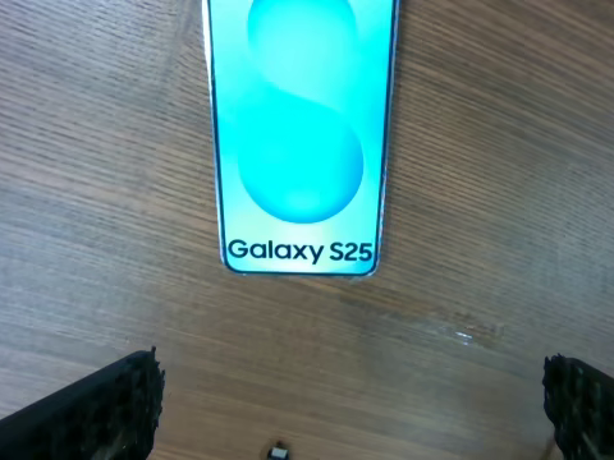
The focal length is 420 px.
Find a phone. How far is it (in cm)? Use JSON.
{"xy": [299, 53], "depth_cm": 15.9}
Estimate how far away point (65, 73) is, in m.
0.162
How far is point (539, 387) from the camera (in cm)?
23.9
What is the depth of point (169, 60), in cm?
16.4
